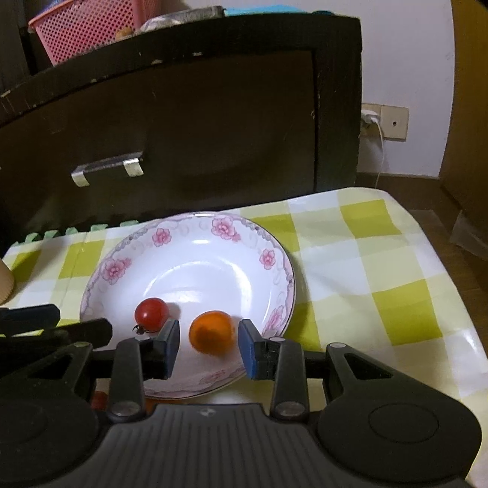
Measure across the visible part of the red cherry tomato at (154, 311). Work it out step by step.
True span ~ 2.9 cm
Endpoints: (140, 327), (163, 301)
Apparent span = sqrt((163 - 140)**2 + (327 - 301)**2) = 35 px
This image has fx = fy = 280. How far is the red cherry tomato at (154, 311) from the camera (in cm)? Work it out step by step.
Distance from the camera = focal length * true span / apparent span = 280 * 2.9 / 35 = 23.2 cm
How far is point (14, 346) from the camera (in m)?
0.10
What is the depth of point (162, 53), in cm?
20.1
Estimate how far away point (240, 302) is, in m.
0.23
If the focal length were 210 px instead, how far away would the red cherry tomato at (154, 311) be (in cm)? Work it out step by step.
Distance from the camera = focal length * true span / apparent span = 210 * 2.9 / 35 = 17.4 cm
